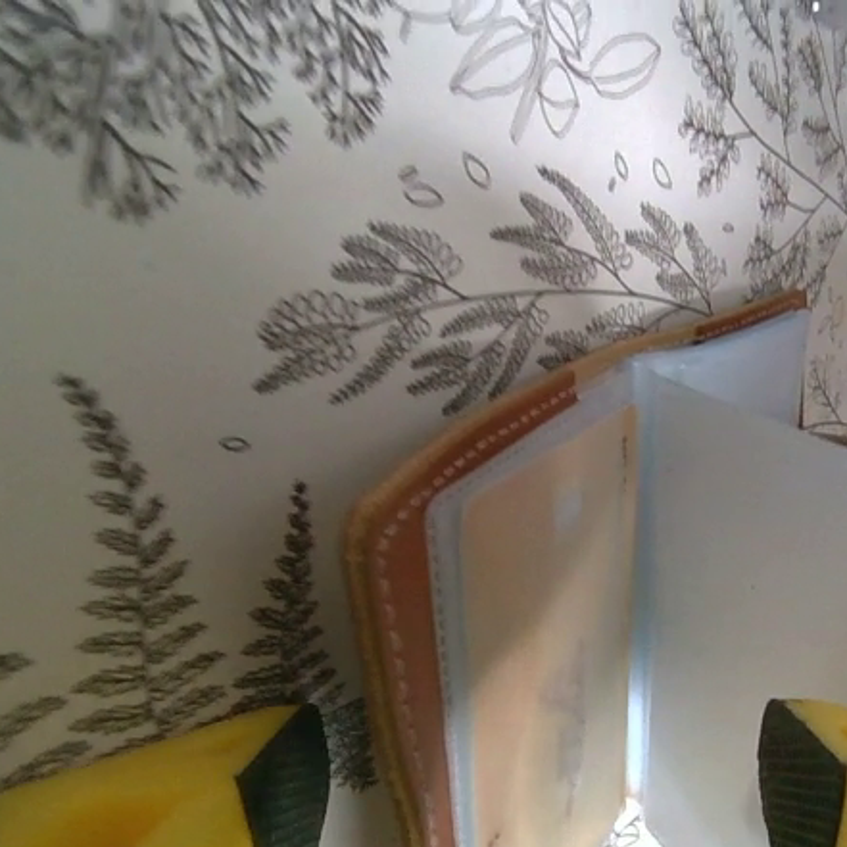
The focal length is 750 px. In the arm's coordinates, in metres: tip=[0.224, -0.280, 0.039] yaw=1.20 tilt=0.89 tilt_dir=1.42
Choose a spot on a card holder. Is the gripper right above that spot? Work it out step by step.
Card holder: pixel (402, 663)
Where the gripper would land: (480, 705)
Gap right in the image: about -0.014 m
Gap up in the image: about 0.013 m
Image right, in the arm's axes = (cos(yaw), sin(yaw)) = (cos(1.20), sin(1.20)) = (0.362, 0.932)
Image up, in the arm's axes = (-sin(yaw), cos(yaw)) = (-0.932, 0.362)
Move = gap right * image right + gap up * image up = -0.014 * (0.362, 0.932) + 0.013 * (-0.932, 0.362) = (-0.017, -0.008) m
Target = tip + move = (0.224, -0.280) + (-0.017, -0.008) = (0.207, -0.288) m
Length of the move = sqrt((-0.017)^2 + (-0.008)^2) = 0.019 m
Lined up (within 0.02 m)? 0.019 < 0.02, so yes
